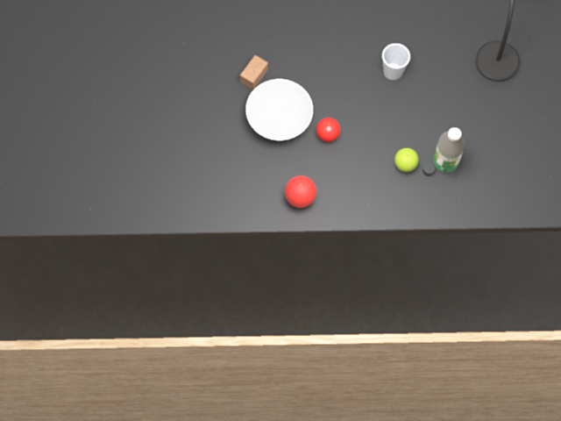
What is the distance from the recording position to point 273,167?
355.9cm

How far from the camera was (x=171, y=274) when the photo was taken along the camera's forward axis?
4.28 m

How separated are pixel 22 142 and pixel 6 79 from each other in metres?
0.18

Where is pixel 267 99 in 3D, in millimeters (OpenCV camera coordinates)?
(-33, -285, 3612)

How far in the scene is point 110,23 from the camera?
12.133ft

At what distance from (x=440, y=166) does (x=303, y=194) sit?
0.36 m

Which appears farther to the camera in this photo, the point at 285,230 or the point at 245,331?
the point at 245,331

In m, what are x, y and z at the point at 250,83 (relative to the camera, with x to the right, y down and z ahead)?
(-0.078, -0.325, 3.611)

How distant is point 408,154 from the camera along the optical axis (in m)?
3.52

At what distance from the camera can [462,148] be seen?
3444 mm

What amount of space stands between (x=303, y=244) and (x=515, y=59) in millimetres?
993

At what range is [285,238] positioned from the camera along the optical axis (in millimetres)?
4333

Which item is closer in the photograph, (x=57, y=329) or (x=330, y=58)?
(x=330, y=58)

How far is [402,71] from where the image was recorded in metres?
3.61

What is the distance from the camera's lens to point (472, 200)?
11.600 ft

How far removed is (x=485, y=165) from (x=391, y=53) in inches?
14.83
